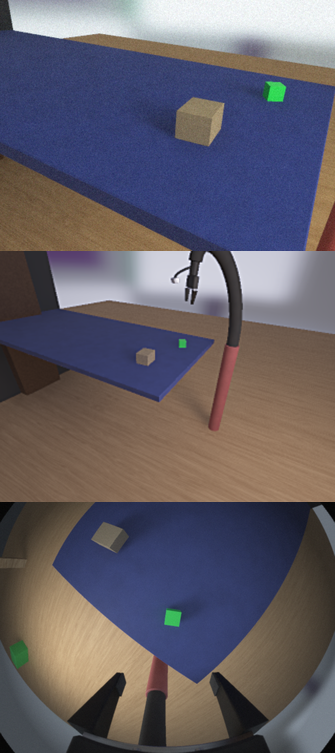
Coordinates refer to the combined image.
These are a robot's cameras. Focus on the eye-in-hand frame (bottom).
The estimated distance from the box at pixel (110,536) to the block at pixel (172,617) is 0.289 metres.
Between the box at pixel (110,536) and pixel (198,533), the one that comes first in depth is the box at pixel (110,536).
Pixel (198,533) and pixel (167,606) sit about 0.253 metres from each other.
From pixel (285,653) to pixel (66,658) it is 3.151 metres.
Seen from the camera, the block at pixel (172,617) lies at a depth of 0.325 metres.
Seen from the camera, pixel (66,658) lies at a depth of 1.239 metres.
